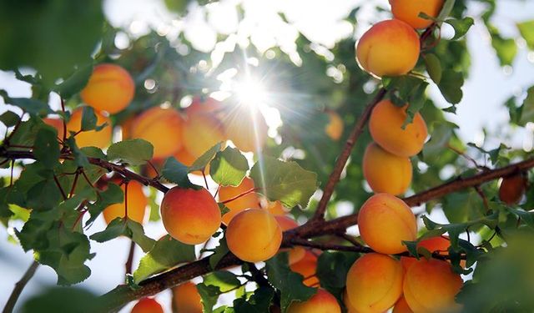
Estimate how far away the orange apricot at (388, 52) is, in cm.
138.8
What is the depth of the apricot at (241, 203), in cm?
138.1
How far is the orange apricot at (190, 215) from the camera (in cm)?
127.6
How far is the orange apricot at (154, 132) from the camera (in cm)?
154.1
